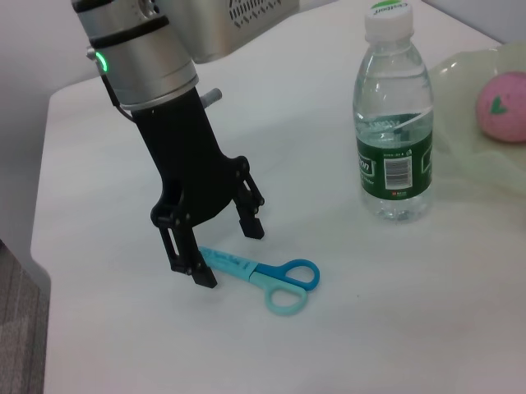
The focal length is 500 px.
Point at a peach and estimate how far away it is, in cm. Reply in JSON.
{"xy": [503, 106], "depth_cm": 45.3}
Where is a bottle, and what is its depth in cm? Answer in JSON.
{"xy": [395, 124], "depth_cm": 36.9}
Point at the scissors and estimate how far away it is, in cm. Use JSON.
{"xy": [267, 273], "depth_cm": 41.5}
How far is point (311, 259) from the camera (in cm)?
42.3
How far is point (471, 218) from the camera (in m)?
0.42
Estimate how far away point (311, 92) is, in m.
0.65
